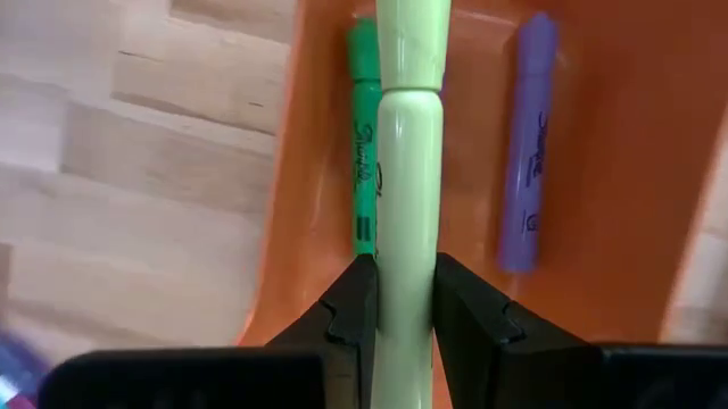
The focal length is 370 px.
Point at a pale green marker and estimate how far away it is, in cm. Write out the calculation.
Location: (406, 170)
Edges: (378, 204), (440, 204)
Size in the image = 440 − 378 = 62 px
Real size ≈ 1.5 cm
Depth = focal length × real size / size in the image = 370 × 1.5 / 62 = 9.0 cm
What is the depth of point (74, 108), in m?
0.188
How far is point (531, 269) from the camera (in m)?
0.182
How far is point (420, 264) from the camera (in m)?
0.091
